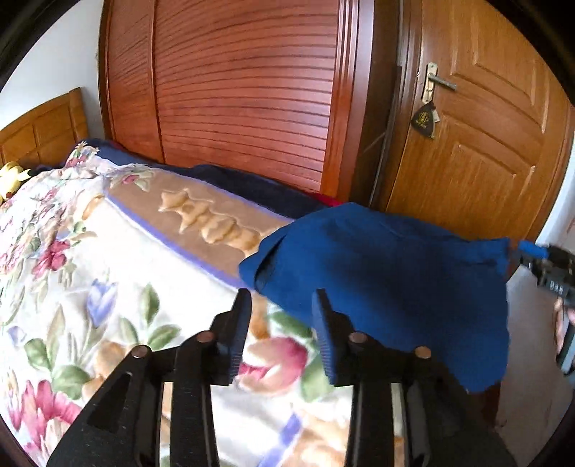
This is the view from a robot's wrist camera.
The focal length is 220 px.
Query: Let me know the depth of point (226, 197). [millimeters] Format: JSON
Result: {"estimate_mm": 367}
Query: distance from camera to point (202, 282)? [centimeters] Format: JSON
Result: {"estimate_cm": 26.9}
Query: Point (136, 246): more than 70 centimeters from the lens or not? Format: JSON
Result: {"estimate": false}
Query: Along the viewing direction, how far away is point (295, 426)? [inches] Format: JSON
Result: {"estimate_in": 5.9}
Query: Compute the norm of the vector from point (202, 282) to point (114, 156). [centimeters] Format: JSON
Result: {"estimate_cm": 88.8}
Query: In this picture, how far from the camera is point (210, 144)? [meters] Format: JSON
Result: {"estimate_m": 0.552}
